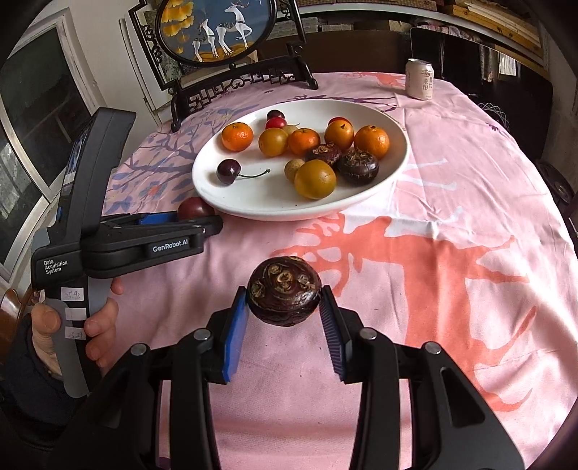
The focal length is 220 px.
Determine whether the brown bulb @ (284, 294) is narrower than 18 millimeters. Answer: No
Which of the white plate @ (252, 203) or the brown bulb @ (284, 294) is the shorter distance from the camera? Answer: The brown bulb, it seems.
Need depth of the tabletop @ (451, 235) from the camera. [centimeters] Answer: 15.5 centimeters.
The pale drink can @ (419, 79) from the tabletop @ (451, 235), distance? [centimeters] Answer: 38.0 centimeters or so.
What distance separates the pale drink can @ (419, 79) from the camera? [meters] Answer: Depth: 0.311 meters.
